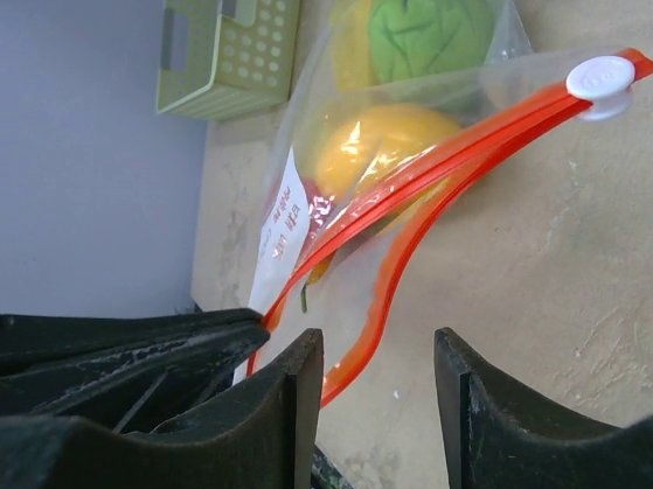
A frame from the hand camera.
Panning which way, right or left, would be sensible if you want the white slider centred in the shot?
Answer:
right
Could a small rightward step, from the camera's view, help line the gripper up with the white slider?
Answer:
yes
